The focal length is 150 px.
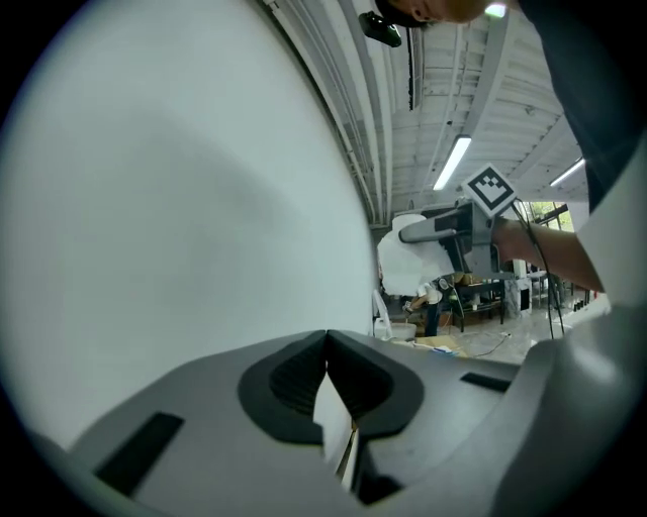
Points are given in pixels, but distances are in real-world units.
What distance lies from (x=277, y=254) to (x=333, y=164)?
904 millimetres

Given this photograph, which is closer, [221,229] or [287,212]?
[221,229]

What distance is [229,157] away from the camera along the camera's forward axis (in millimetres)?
221

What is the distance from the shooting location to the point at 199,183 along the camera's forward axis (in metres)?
0.17

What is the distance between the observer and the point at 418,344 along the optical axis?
96.8 centimetres

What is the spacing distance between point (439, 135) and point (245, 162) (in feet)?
7.41

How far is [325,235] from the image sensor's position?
0.65 metres

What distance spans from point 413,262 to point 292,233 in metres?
0.30

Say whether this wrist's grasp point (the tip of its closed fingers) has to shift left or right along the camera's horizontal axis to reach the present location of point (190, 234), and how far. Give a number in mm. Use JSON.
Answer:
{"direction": "left", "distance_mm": 185}

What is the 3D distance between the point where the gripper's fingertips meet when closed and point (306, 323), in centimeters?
35.0

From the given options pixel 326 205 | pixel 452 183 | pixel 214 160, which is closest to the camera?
pixel 214 160

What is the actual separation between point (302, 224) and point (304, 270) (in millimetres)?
143

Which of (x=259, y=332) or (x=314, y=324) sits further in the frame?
(x=314, y=324)

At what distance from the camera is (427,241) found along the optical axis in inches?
8.24

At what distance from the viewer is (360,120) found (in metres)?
1.03

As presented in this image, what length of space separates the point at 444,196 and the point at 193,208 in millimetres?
3907

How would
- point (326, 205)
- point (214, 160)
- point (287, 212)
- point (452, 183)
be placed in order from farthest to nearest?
point (452, 183) → point (326, 205) → point (287, 212) → point (214, 160)

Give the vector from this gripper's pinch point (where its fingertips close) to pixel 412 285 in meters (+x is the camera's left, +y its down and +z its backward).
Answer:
(-0.130, -0.011, -0.105)

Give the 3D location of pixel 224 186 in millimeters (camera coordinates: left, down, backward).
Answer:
(166, -120, -216)

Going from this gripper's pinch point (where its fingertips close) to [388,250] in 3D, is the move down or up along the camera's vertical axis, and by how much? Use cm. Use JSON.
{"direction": "up", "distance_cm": 6.5}

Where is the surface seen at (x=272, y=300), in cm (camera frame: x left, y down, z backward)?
(10.8, 9.0, -30.5)

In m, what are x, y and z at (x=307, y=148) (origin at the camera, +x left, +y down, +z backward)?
(0.069, -0.466, -0.569)

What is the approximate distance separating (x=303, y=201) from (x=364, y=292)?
136.6cm

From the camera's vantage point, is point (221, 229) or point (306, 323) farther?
point (306, 323)

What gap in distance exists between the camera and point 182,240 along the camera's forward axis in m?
0.15

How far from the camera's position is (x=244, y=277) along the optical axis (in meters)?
0.24

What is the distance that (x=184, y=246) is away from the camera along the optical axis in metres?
0.15
